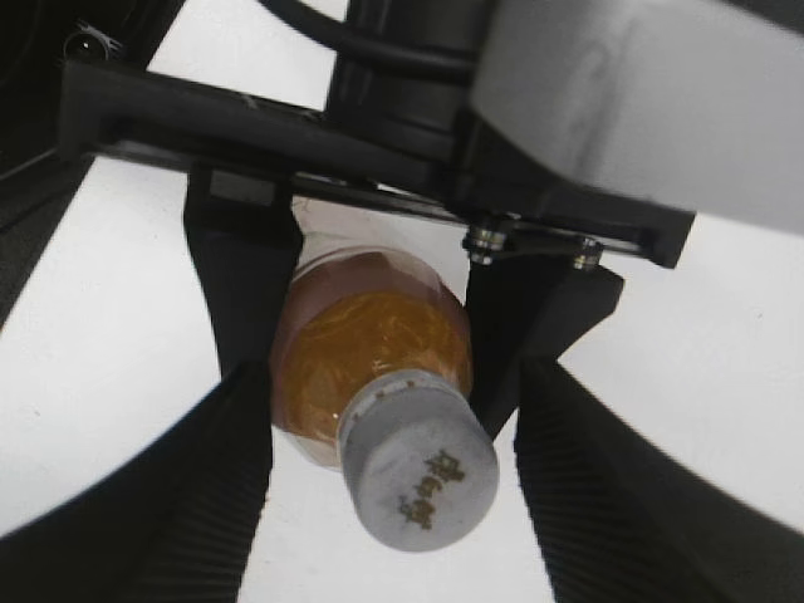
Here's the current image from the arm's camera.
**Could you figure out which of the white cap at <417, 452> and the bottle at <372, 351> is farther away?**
bottle

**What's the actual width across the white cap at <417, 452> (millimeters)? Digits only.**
28

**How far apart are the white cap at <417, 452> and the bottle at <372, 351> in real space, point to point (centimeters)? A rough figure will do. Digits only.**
4

